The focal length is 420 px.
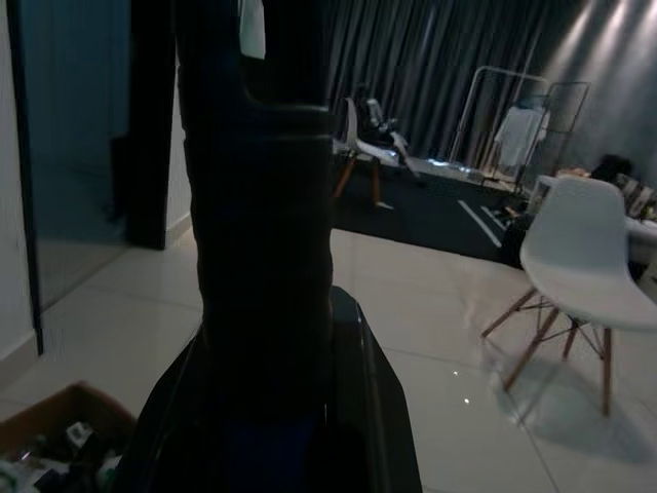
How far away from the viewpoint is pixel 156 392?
0.075m

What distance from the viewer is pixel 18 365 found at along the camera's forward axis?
95.6 centimetres

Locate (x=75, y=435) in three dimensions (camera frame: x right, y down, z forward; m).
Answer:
(-0.429, 0.336, 0.709)

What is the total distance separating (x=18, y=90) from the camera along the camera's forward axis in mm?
836

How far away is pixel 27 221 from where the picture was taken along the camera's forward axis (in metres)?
0.921

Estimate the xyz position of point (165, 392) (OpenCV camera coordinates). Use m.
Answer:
(-0.028, 0.027, 0.072)

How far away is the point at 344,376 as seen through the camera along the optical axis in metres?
0.070

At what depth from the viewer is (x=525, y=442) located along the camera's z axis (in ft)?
3.434

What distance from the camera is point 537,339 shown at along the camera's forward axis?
46.87 inches

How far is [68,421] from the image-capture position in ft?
2.467

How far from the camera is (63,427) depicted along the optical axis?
74.5 centimetres
